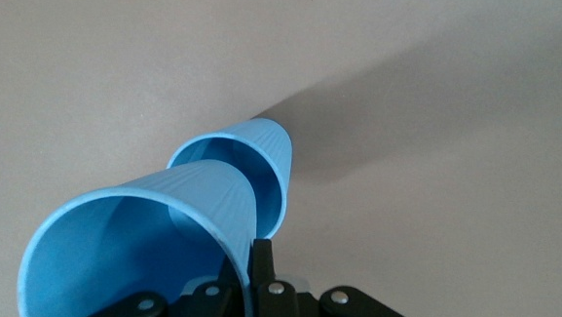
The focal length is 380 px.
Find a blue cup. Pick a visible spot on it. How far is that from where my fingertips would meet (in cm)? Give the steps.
Where the fingertips would meet: pixel (251, 258), depth ≈ 16.4 cm
Blue cup: pixel (112, 244), depth ≈ 18.0 cm
Ahead = object depth - fingertip depth = 18.0 - 16.4 = 1.6 cm
Right of the fingertips ≈ -6.8 cm
Down from the fingertips ≈ -0.1 cm
Total distance = √(ahead² + right² + down²) = √(1.6² + (-6.8)² + (-0.1)²) = 7.0 cm
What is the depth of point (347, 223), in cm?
34.0
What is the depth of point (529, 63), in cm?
28.0
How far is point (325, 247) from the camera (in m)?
0.350
